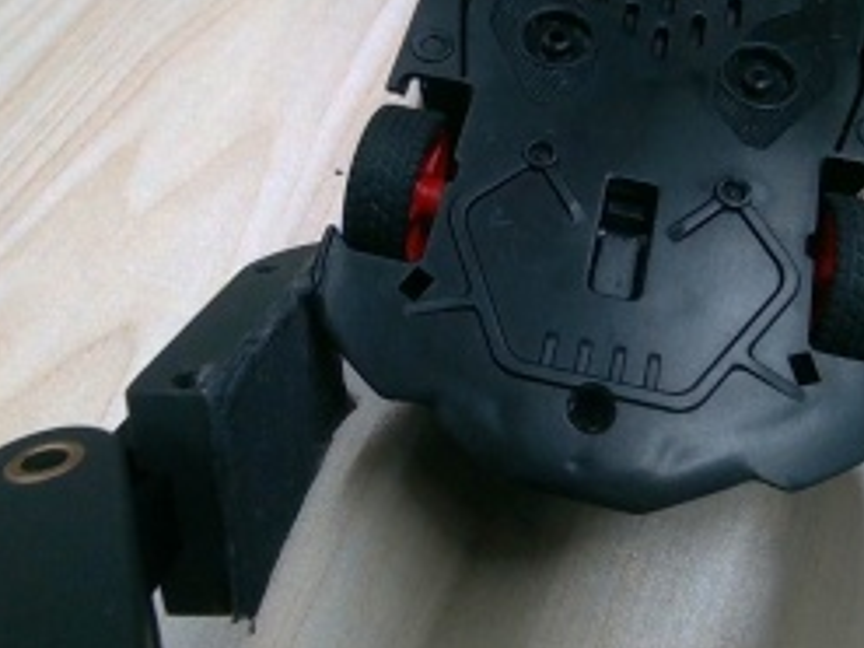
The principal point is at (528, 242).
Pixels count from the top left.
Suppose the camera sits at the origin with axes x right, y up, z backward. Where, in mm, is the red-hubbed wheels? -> (-14, 7, -83)
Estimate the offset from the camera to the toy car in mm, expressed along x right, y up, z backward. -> (11, 7, -82)
